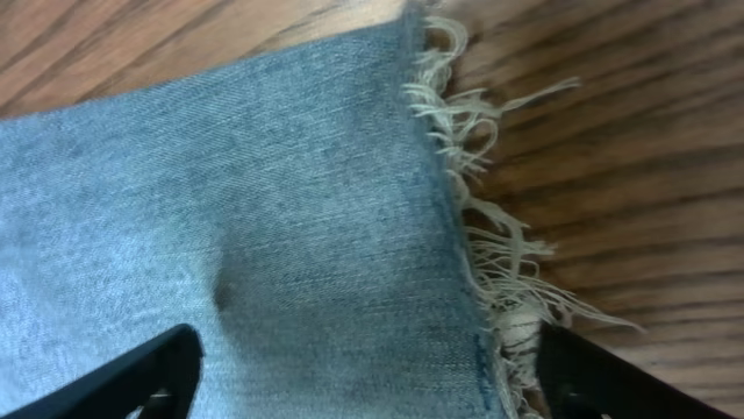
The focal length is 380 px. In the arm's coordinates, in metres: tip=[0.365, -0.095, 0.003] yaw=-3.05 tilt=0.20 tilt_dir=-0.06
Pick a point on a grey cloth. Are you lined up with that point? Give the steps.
Grey cloth: at (226, 199)
Going straight down, the gripper lands at: (370, 338)
Error right in the picture ~ -0.038 m
Error up in the picture ~ 0.034 m
Picture right, in the arm's axes = (cos(yaw), sin(yaw)) = (cos(-3.05), sin(-3.05)) = (-0.996, -0.091)
Picture up, in the arm's axes = (-sin(yaw), cos(yaw)) = (0.091, -0.996)
Move = error right * picture right + error up * picture up = -0.038 * (-0.996, -0.091) + 0.034 * (0.091, -0.996) = (0.041, -0.030) m
New position = tip + move = (0.365, -0.095) + (0.041, -0.030) = (0.406, -0.125) m
Length of the move = sqrt(0.041**2 + (-0.030)**2) = 0.051 m
Lined up (within 0.02 m)? 0.051 >= 0.02, so no
